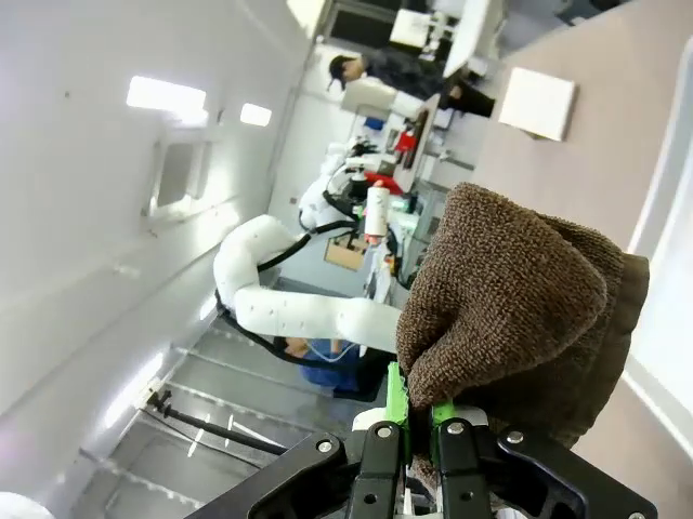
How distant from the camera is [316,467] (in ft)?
0.297

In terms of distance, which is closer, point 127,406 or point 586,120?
point 586,120

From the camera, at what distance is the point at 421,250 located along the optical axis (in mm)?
2306

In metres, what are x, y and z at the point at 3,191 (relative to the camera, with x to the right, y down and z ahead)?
(-1.522, -0.359, 1.292)

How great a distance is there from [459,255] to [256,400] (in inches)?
162.64

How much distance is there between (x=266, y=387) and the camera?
409.5 centimetres

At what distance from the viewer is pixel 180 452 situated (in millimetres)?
2911

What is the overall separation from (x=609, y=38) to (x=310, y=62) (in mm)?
5890

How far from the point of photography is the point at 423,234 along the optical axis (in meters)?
2.273

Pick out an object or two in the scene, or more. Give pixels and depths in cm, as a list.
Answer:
- brown cloth (520, 293): 9.9 cm

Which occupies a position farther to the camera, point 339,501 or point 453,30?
point 453,30

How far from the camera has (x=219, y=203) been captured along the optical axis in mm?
4208

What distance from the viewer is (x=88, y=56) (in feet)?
4.935

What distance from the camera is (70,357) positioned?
2175mm

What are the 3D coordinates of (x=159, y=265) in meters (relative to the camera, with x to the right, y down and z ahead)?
(-1.586, -0.052, 3.231)

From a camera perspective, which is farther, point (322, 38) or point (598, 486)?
point (322, 38)

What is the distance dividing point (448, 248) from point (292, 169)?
6.012 meters

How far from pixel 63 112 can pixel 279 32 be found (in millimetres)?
3227
